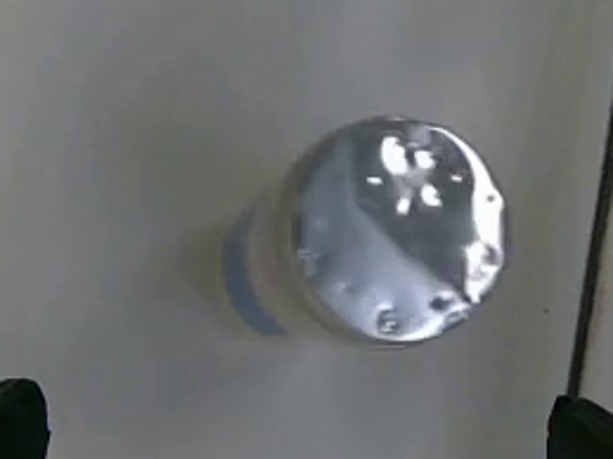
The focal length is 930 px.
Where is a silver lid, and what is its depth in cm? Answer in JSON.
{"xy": [401, 223], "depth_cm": 22.9}
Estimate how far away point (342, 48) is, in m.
0.384
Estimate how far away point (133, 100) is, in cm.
36.1
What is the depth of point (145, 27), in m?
0.364
